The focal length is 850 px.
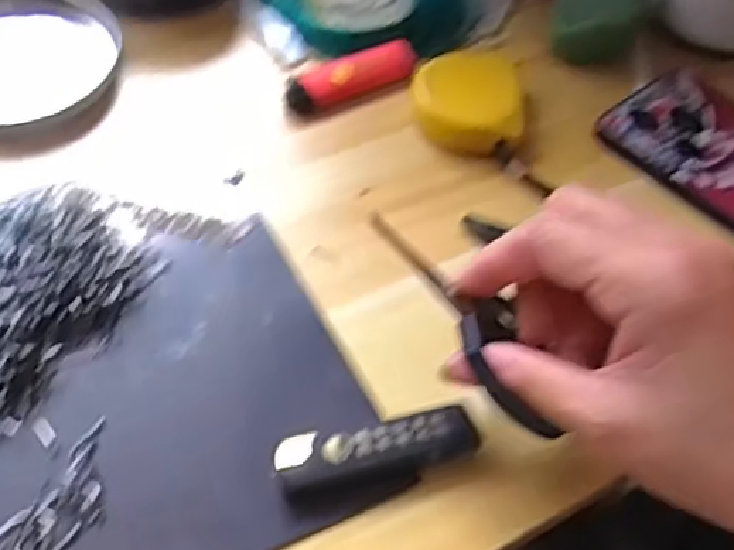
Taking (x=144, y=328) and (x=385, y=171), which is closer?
(x=144, y=328)

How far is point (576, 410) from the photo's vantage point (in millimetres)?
290

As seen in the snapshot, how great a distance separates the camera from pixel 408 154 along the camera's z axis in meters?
0.438

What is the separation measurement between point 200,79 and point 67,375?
0.201 m

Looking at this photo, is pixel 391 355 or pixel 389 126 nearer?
pixel 391 355

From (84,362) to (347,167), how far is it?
16.5 centimetres

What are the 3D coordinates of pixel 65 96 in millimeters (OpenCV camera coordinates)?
(-161, -96, 439)

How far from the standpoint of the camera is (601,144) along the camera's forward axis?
1.517 ft

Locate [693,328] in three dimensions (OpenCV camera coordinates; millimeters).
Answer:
(97, 16, 271)

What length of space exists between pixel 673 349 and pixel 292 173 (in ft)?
0.690

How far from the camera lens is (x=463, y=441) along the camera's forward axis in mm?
333

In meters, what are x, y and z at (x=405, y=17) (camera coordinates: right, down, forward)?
(0.022, -0.152, 0.504)

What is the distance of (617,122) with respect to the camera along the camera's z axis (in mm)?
457

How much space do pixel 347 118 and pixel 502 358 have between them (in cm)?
18.7

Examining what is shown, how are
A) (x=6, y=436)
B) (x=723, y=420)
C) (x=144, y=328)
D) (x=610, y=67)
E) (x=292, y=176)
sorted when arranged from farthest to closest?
(x=610, y=67)
(x=292, y=176)
(x=144, y=328)
(x=6, y=436)
(x=723, y=420)

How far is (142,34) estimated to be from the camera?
485mm

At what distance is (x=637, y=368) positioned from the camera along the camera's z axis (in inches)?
10.93

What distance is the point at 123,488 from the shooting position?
30.8cm

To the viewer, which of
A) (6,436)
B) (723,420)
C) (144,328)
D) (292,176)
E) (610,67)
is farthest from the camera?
(610,67)

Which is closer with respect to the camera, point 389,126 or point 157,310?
point 157,310

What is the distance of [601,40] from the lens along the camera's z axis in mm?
480

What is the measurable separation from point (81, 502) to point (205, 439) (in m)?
0.051

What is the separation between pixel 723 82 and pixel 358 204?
0.252m
